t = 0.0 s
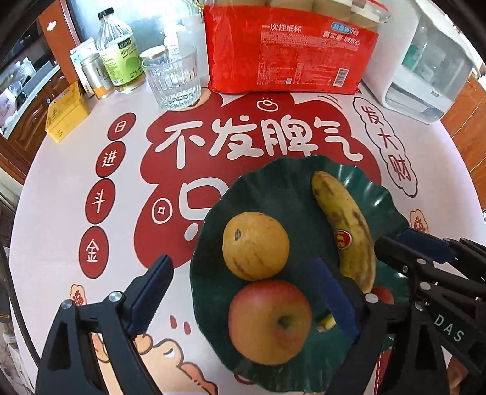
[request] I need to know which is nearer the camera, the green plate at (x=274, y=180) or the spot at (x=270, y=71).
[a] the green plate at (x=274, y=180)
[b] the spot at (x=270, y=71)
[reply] a
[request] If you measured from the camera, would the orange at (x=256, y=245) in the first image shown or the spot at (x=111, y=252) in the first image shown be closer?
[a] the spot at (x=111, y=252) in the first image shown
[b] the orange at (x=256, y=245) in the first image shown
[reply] b
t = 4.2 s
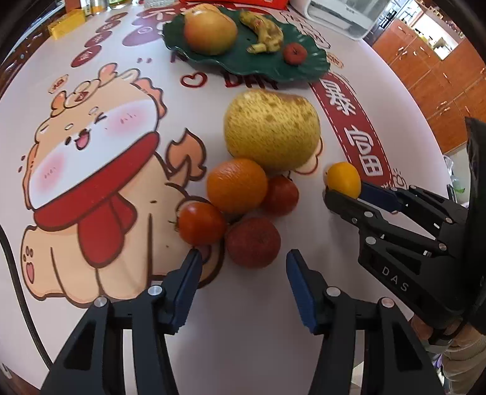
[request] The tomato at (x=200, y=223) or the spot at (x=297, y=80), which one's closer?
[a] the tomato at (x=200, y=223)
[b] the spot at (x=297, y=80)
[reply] a
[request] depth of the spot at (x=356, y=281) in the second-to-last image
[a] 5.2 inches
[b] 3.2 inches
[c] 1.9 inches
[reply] a
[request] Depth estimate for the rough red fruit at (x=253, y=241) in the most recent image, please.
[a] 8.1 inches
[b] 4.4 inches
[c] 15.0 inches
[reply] b
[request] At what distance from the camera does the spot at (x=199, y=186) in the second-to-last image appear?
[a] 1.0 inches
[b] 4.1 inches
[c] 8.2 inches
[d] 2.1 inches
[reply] c
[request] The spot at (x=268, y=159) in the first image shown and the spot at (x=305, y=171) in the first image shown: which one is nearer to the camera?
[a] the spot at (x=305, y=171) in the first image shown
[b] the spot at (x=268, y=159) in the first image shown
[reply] a
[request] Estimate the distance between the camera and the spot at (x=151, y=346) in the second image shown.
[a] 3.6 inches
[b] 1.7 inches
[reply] b
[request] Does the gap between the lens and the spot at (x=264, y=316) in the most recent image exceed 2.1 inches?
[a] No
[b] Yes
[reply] b
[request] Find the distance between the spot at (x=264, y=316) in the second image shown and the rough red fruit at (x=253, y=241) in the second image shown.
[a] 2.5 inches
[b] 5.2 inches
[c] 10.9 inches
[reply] a
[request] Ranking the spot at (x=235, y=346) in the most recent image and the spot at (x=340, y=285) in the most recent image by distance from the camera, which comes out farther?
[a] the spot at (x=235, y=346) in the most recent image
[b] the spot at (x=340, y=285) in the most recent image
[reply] b
